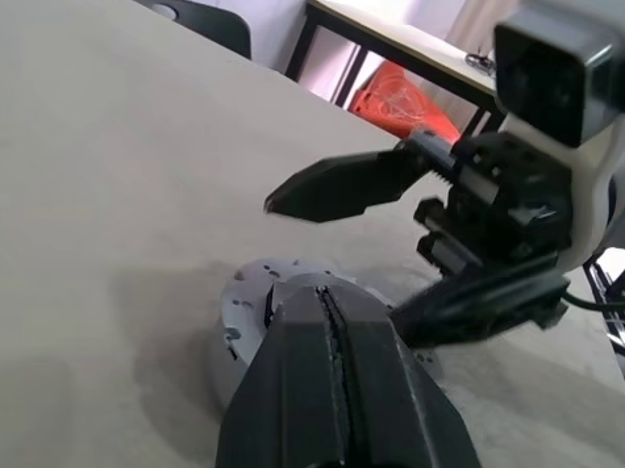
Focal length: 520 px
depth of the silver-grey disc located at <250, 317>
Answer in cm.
Approx. 16.7 centimeters
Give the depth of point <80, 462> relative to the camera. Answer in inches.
Approx. 5.2 inches
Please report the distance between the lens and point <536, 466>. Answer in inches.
Approx. 8.5 inches
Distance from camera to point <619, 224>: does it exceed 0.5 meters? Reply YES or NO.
NO
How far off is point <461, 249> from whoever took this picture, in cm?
Approx. 22.5 centimeters
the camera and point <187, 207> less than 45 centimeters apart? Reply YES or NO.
YES
